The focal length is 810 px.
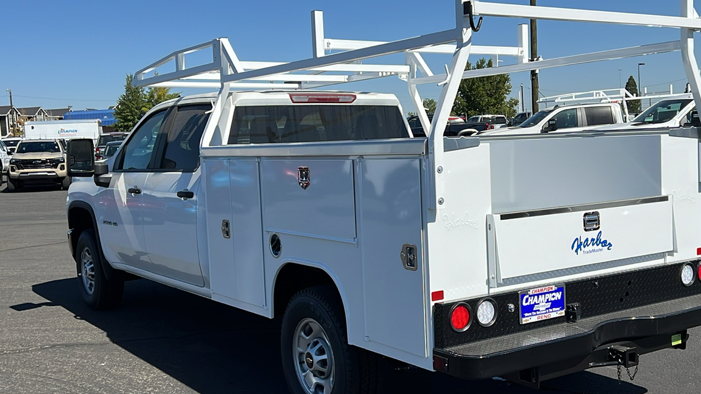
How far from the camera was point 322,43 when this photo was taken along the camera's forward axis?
5022 mm

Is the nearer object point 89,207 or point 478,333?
point 478,333

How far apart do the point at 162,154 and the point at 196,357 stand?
5.50 ft

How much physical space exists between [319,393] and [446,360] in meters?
1.24

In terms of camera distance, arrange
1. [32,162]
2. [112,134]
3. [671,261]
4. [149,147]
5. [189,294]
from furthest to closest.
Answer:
[112,134]
[32,162]
[189,294]
[149,147]
[671,261]

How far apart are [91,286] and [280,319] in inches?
82.6

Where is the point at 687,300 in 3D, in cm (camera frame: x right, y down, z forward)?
(198, 61, 465)

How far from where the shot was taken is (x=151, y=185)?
663 cm

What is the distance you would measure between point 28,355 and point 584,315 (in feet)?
14.6

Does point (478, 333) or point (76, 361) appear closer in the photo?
point (478, 333)

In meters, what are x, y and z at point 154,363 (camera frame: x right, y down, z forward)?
(-1.47, 1.26, 6.20)

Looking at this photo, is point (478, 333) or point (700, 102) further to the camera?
point (700, 102)

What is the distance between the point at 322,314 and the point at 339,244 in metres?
0.43

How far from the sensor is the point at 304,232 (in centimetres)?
462

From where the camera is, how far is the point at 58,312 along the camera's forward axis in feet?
26.5

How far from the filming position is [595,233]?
172 inches

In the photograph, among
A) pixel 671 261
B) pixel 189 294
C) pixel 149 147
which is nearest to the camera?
pixel 671 261

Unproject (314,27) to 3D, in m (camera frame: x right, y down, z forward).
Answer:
(-0.23, -1.06, 5.09)

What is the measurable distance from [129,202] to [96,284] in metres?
1.28

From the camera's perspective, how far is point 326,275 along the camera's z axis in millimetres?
4691

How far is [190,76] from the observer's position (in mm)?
6344

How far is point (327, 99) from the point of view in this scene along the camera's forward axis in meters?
6.62

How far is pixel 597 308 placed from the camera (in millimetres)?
4352
